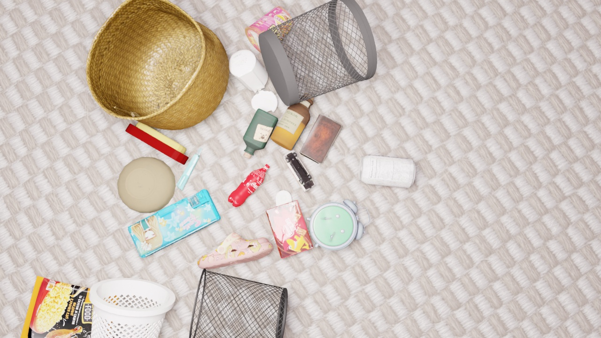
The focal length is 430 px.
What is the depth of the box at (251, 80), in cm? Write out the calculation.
Opposite edges: (236, 52), (273, 112)
True span: about 18.8 cm
Span in pixels = sqrt((273 - 236)^2 + (112 - 52)^2) = 70 px
Distance from the camera = focal length * true span / span in pixels = 430 * 18.8 / 70 = 115.5 cm
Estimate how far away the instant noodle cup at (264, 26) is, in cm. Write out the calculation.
Opposite edges: (283, 8), (250, 42)
True span: about 12.9 cm
Span in pixels = sqrt((283 - 250)^2 + (42 - 8)^2) = 47 px
Distance from the camera = focal length * true span / span in pixels = 430 * 12.9 / 47 = 118.0 cm
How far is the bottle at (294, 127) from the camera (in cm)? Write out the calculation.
Opposite edges: (311, 98), (283, 147)
True span: about 15.1 cm
Span in pixels = sqrt((311 - 283)^2 + (147 - 98)^2) = 56 px
Distance from the camera = focal length * true span / span in pixels = 430 * 15.1 / 56 = 115.9 cm
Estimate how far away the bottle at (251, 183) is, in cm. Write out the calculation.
Opposite edges: (268, 165), (232, 204)
True span: about 14.3 cm
Span in pixels = sqrt((268 - 232)^2 + (204 - 165)^2) = 53 px
Distance from the camera = focal length * true span / span in pixels = 430 * 14.3 / 53 = 116.0 cm
